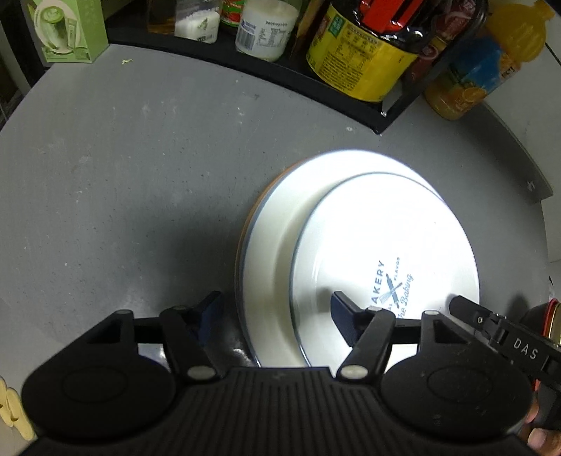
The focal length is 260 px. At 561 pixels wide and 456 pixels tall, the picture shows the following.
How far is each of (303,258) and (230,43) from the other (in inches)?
9.31

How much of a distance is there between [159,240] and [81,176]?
89mm

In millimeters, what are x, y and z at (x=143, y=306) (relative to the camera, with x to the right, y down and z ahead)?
(-90, 49, 153)

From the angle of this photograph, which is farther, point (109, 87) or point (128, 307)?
point (109, 87)

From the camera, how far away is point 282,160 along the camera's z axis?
0.21 metres

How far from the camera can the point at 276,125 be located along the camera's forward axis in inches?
8.62

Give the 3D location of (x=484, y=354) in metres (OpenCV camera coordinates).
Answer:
(0.062, 0.037, 0.055)

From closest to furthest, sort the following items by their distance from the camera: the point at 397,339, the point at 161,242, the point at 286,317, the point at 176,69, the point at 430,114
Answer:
the point at 397,339
the point at 286,317
the point at 161,242
the point at 176,69
the point at 430,114

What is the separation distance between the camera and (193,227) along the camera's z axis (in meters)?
0.18

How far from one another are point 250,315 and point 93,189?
14.9cm

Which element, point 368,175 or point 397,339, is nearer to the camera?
point 397,339

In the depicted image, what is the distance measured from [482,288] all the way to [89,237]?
40.2cm

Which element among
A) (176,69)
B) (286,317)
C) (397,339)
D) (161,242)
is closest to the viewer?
(397,339)

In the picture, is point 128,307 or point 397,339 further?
point 128,307

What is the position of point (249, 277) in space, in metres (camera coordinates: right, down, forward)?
(-0.016, 0.025, 0.141)

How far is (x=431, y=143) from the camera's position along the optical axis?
0.28 m

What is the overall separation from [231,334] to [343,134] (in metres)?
0.20

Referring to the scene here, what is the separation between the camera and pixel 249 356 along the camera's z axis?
16.4 cm

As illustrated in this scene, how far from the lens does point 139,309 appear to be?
0.15m

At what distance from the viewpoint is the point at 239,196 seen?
0.629ft

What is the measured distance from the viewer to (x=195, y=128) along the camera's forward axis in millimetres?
197

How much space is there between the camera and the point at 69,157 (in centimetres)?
16.0

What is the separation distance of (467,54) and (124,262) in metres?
0.44
